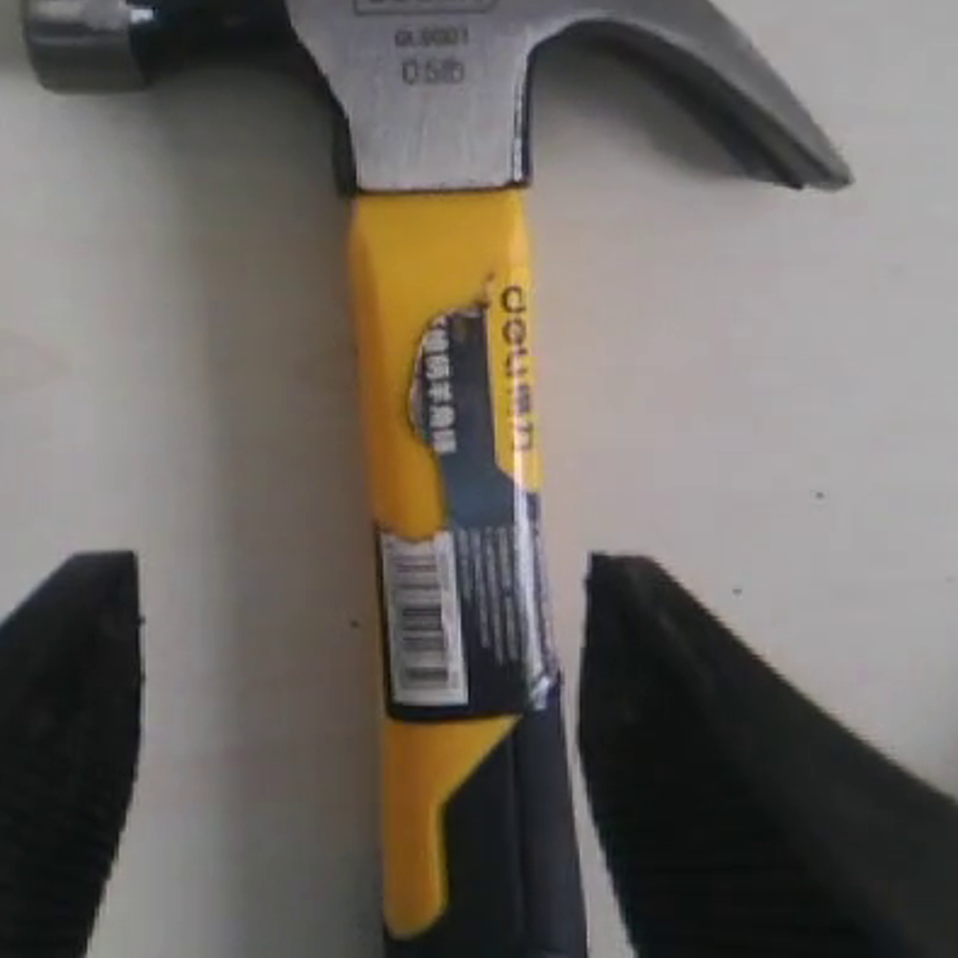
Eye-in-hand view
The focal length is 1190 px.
move needed by the fingertips to reach the hammer seen at (435,277), gripper frame
Measure in centimeters. 0.8 to the right, 2.2 up, 4.8 forward
